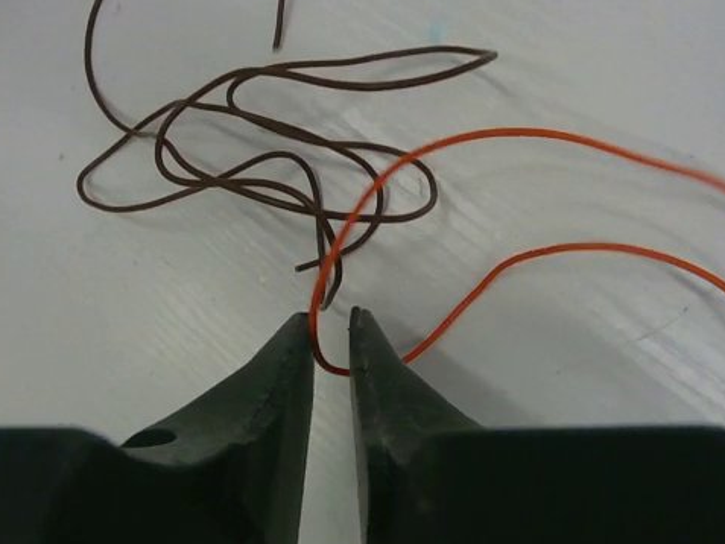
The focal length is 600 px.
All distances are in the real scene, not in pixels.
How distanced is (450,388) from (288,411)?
7.5 cm

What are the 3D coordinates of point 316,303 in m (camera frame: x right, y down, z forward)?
(-0.013, 0.009, 0.167)

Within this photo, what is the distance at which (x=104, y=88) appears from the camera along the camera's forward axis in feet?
0.616

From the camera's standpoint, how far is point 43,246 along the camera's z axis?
0.191 metres

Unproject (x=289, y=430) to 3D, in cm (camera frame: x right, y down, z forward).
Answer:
(-1.2, 2.6, 10.1)

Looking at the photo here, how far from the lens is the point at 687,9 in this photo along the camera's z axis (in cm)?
15.1

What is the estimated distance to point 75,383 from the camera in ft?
0.615

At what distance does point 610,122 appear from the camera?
154mm

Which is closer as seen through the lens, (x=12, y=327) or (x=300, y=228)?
(x=300, y=228)

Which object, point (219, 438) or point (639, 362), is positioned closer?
point (219, 438)

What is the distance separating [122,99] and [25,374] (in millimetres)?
94

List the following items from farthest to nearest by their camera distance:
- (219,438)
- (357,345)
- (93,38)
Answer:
(93,38), (357,345), (219,438)

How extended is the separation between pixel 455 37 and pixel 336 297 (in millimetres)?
79

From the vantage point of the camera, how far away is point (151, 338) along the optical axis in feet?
0.597

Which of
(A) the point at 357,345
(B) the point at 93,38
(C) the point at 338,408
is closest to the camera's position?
(A) the point at 357,345

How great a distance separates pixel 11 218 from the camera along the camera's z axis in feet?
0.637

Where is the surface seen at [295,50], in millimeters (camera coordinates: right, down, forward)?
(-20, -65, 174)

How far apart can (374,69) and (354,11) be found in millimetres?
19

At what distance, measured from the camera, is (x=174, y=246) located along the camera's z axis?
181 mm

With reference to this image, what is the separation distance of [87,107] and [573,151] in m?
0.149

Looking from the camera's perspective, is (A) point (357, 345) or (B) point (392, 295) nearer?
(A) point (357, 345)

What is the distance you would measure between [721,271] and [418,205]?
0.077 metres

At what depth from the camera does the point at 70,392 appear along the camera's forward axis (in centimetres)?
18.8
